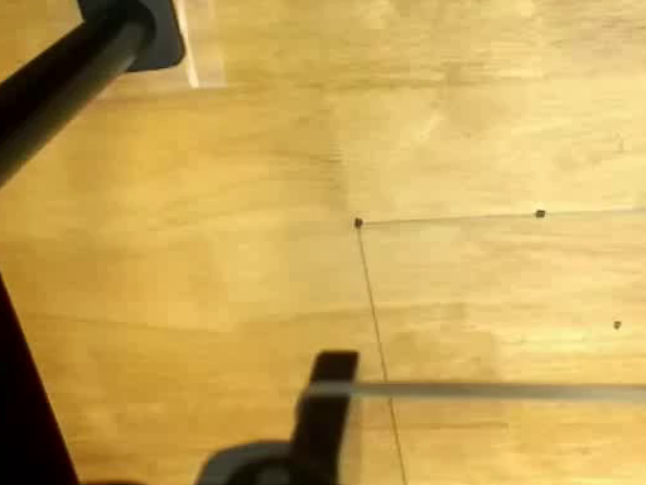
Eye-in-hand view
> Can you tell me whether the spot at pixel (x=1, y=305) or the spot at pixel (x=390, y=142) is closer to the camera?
the spot at pixel (x=390, y=142)
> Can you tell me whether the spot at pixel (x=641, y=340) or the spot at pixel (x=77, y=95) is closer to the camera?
the spot at pixel (x=77, y=95)
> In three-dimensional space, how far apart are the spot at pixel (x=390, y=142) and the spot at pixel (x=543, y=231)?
100 millimetres
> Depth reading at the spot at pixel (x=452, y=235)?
521 millimetres
